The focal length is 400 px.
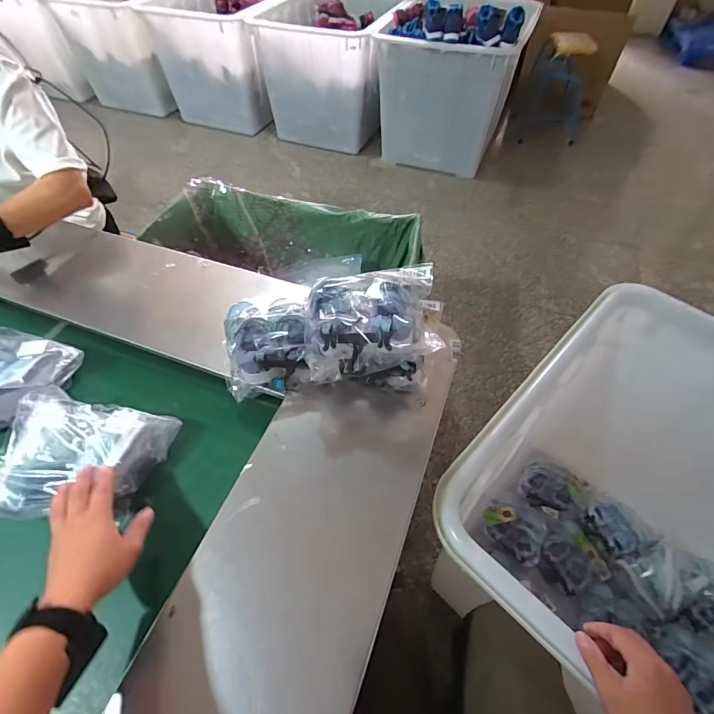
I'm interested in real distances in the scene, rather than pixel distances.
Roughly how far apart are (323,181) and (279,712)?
7.867 feet

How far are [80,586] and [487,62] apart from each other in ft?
7.36

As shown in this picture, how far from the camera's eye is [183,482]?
58.5 centimetres

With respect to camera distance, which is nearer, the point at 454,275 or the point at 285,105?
the point at 454,275

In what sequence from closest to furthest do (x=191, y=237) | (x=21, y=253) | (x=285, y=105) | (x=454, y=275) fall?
1. (x=21, y=253)
2. (x=191, y=237)
3. (x=454, y=275)
4. (x=285, y=105)

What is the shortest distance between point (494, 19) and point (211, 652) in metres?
2.27

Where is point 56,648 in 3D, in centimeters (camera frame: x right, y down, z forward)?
(-26.6, 25.8, 35.5)

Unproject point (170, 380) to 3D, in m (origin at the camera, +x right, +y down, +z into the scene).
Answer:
(-0.334, 0.042, 0.717)

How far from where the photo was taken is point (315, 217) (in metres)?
1.14

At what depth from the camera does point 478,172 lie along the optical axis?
232.4 cm

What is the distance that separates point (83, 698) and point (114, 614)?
3.12 inches

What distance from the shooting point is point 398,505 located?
530mm

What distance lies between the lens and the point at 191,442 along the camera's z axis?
0.62 metres

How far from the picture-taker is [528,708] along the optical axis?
518mm

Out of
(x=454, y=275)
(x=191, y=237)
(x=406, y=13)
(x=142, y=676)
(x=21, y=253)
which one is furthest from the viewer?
(x=406, y=13)

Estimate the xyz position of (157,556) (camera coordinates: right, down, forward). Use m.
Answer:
(-0.263, 0.263, 0.528)

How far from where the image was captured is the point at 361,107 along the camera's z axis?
7.538 feet

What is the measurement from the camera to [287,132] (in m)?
2.55

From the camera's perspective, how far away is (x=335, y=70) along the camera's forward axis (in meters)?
2.15

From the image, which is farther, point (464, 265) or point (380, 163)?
point (380, 163)

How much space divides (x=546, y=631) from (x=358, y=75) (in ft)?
8.18

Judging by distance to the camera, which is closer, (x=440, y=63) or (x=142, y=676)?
(x=142, y=676)

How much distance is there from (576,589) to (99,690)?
1195 millimetres
